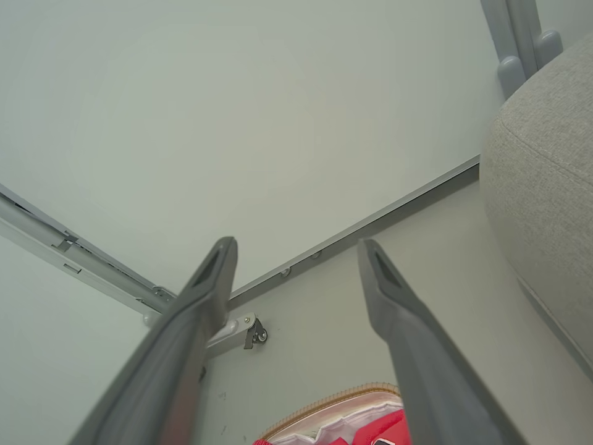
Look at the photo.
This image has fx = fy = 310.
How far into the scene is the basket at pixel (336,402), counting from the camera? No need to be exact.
423 mm.
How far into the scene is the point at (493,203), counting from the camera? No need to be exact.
351 mm.
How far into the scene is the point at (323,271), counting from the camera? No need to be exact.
824 mm.
